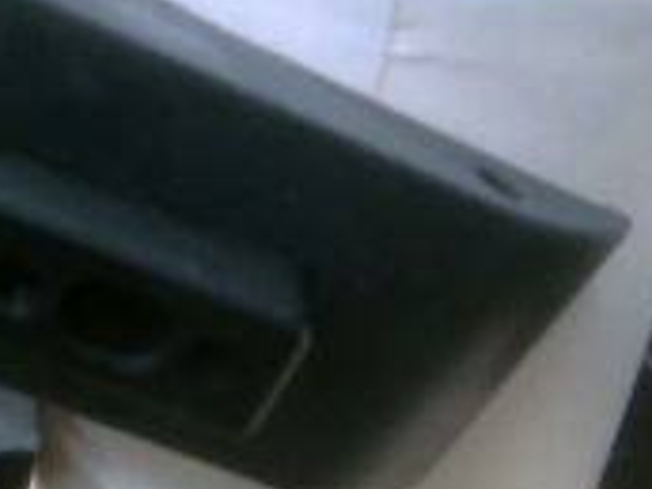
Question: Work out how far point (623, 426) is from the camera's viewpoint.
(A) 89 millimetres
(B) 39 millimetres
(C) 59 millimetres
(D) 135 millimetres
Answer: (A)

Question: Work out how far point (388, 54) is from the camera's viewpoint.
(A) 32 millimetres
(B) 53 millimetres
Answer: (B)

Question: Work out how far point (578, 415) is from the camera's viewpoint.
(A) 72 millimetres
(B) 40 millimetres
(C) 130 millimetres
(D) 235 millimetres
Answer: (A)

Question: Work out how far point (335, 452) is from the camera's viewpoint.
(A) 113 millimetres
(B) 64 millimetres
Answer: (B)

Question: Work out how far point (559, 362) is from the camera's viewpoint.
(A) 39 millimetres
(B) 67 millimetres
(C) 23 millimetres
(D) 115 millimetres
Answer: (B)

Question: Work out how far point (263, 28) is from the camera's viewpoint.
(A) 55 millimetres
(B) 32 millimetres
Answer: (A)

